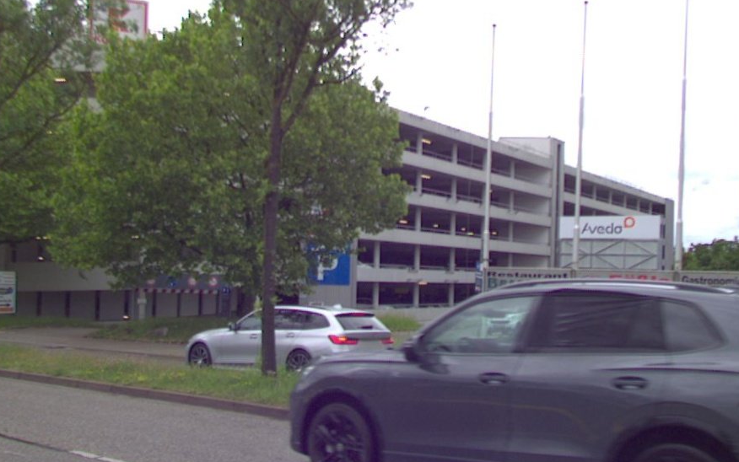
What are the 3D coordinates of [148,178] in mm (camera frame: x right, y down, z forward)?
(-7070, -1630, 26850)

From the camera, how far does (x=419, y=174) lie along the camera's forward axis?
67.0 meters

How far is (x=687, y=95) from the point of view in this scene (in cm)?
1713

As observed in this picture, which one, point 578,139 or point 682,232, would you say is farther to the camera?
point 578,139

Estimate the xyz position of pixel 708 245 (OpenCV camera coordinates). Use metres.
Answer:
(18.47, 0.81, 46.32)

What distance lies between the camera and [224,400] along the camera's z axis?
1177cm

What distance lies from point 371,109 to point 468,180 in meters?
40.2

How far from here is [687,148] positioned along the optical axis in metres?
17.1

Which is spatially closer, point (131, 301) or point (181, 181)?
point (181, 181)

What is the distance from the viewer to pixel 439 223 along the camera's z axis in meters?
79.1

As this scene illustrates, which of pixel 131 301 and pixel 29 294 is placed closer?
pixel 29 294

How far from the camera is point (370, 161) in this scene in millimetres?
28252

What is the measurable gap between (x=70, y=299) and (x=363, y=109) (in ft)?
88.4

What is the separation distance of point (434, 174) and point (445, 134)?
361 cm

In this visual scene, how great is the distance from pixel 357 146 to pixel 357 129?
583mm

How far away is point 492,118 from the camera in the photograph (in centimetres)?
1998

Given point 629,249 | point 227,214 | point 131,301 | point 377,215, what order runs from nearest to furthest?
point 227,214
point 377,215
point 131,301
point 629,249

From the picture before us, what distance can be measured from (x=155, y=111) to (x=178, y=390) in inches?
718

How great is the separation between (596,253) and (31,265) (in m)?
34.9

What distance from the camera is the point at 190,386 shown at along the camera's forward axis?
42.0 ft

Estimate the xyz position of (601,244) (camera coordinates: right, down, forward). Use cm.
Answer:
(1490, 89, 5445)

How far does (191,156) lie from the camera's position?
28715 mm

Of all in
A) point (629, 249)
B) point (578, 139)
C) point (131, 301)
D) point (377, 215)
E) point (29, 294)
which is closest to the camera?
point (578, 139)
